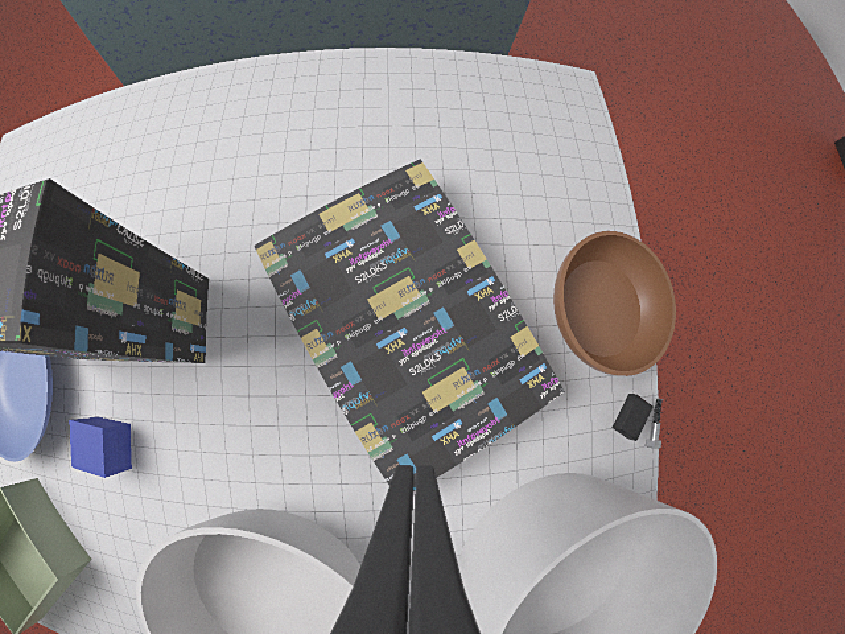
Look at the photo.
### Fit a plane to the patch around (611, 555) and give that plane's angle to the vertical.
90 degrees.

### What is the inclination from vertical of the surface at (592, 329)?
90 degrees.

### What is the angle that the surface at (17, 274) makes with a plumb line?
90 degrees.

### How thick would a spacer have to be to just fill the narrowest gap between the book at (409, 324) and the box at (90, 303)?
4.7 centimetres.

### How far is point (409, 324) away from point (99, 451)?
23.6 centimetres.

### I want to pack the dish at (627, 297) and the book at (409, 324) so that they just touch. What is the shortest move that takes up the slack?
2.3 centimetres.

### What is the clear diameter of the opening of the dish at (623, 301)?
9.9 centimetres.

